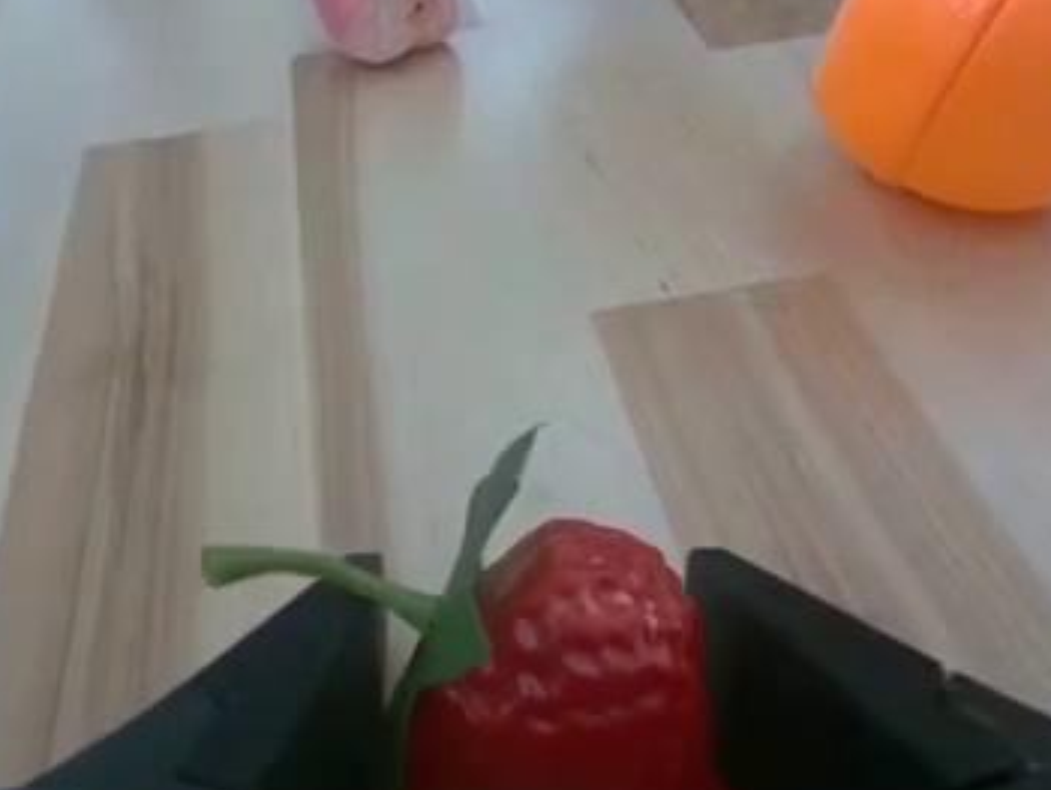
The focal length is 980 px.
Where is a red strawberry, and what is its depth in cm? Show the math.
Position in the image: (569, 716)
Opposite edges: (406, 768), (665, 563)
Apparent size = √((665 - 406)² + (768 - 563)²) = 330 px
True size ≈ 3.1 cm
Distance from the camera = focal length · true size / apparent size = 980 · 3.1 / 330 = 9.2 cm
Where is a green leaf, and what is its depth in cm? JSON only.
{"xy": [448, 596], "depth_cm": 9.3}
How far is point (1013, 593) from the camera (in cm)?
10.7
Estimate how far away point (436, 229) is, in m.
0.163
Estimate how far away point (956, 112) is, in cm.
13.2
